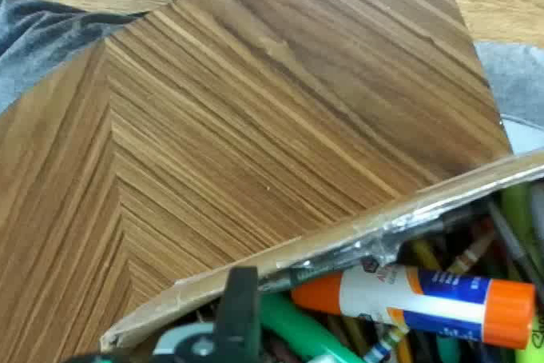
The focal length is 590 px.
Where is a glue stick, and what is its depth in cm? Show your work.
Pixel: (434, 301)
Opposite edges: (408, 327), (418, 269)
Size in pixels = √((418 - 408)² + (327 - 269)²) = 59 px
Physical size ≈ 2.5 cm
Depth = focal length · physical size / size in pixels = 590 · 2.5 / 59 = 25.0 cm
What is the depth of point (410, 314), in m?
0.242
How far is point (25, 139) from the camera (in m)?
0.301
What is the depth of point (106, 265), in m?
0.303
